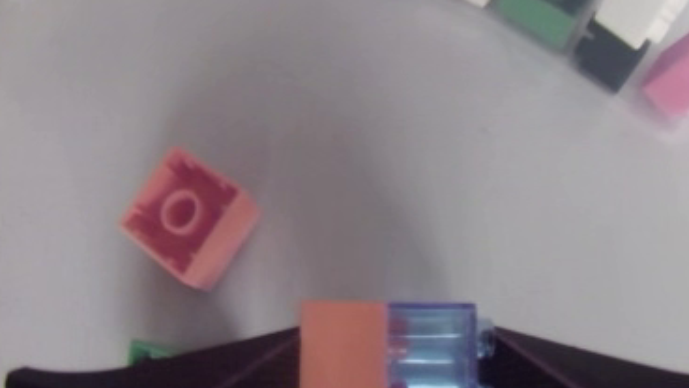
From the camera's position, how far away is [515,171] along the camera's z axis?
0.448 feet

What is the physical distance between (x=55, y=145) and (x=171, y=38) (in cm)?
7.3

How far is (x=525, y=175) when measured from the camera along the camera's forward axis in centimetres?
13.6

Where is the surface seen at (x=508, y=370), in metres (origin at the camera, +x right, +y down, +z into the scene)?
(0.038, 0.042, 0.089)

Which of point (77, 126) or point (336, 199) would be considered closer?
point (336, 199)

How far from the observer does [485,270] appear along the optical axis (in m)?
0.12

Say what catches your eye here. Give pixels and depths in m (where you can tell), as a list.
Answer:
- red brick (190,218): 0.123 m
- green brick (152,351)

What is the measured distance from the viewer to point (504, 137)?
0.14m

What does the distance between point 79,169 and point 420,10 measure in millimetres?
160

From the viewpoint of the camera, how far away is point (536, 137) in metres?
0.14

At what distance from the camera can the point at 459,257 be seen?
12.7 cm

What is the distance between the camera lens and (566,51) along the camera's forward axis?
0.498ft

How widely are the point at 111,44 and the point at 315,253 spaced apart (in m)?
0.15

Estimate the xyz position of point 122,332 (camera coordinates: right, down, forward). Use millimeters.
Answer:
(-79, 46, 129)

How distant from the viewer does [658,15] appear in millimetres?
98

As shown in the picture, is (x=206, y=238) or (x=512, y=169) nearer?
(x=206, y=238)

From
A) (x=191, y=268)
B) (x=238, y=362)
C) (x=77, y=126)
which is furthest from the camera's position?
(x=77, y=126)

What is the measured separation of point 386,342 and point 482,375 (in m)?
0.03
